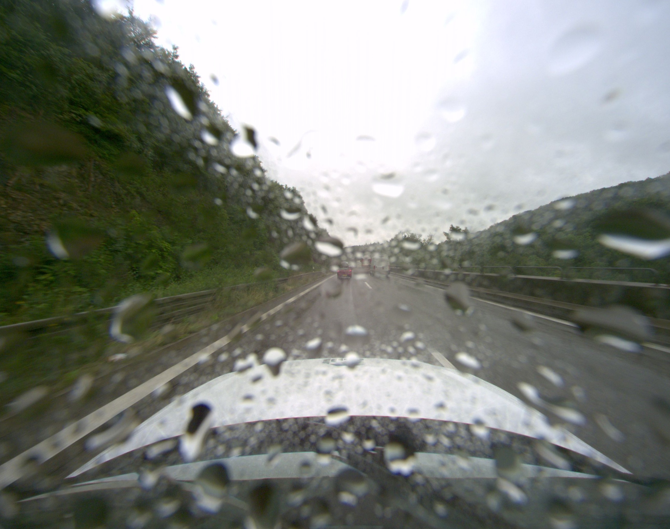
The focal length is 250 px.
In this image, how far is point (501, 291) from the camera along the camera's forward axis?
1129 centimetres

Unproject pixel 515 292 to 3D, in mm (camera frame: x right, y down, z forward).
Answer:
(7513, 1136, 10315)

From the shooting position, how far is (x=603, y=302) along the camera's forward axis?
6736 mm

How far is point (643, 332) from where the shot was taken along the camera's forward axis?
5.06m

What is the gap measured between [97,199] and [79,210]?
1115 mm

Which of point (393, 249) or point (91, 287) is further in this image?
point (393, 249)

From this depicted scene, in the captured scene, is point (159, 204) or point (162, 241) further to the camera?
point (159, 204)

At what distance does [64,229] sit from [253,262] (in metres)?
11.9

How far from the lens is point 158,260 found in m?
10.9

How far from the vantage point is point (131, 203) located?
471 inches

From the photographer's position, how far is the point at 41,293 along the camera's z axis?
679 cm

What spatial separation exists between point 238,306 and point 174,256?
634cm

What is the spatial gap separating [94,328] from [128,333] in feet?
2.25

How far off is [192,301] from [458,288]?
13259mm

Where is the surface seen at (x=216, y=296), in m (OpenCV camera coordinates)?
(-3.53, 0.95, 7.60)

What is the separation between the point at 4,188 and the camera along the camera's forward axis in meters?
7.70

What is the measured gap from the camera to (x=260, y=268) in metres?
20.0

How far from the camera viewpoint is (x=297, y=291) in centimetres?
1562

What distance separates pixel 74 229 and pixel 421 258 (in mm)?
41278

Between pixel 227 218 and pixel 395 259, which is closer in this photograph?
pixel 227 218

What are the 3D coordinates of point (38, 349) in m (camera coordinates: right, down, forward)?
(-3.76, 1.06, 3.26)

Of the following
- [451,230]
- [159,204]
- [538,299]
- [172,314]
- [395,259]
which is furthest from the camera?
[395,259]

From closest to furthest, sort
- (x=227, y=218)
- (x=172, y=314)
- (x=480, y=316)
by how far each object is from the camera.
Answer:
1. (x=172, y=314)
2. (x=480, y=316)
3. (x=227, y=218)
